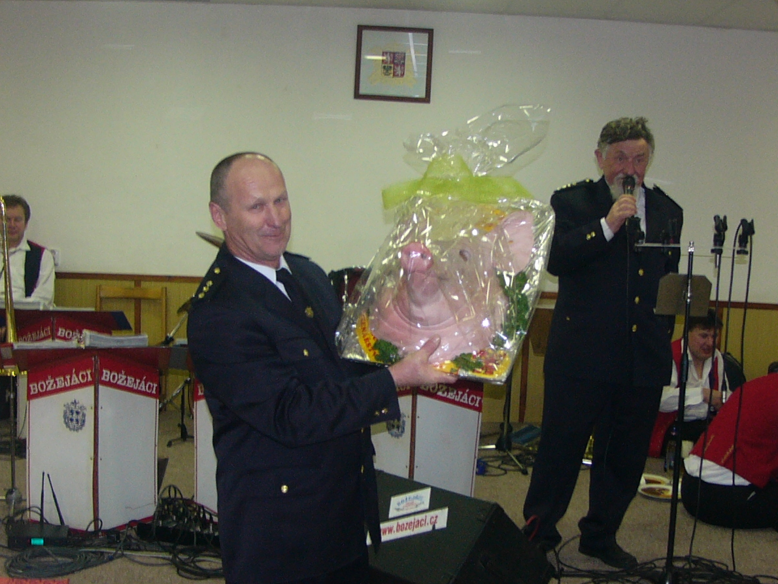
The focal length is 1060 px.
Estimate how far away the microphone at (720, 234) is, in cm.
371.7
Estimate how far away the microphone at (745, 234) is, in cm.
371.9
